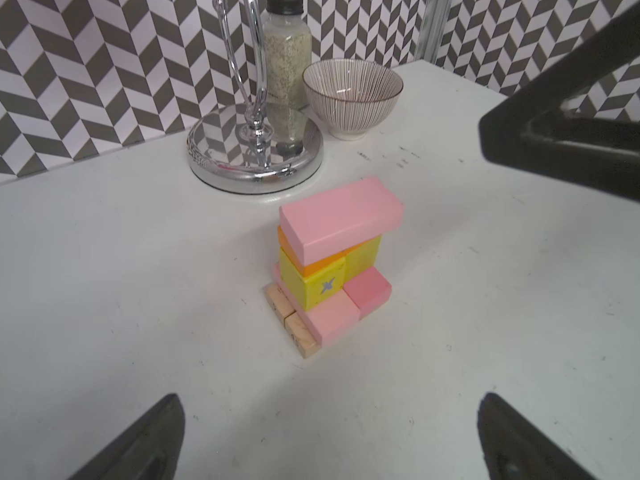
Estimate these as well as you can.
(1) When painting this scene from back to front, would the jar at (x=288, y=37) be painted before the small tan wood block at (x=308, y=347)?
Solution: yes
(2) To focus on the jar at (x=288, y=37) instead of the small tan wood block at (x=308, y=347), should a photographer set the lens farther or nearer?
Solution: farther
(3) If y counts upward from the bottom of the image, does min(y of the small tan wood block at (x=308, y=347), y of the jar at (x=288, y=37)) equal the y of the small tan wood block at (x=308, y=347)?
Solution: yes
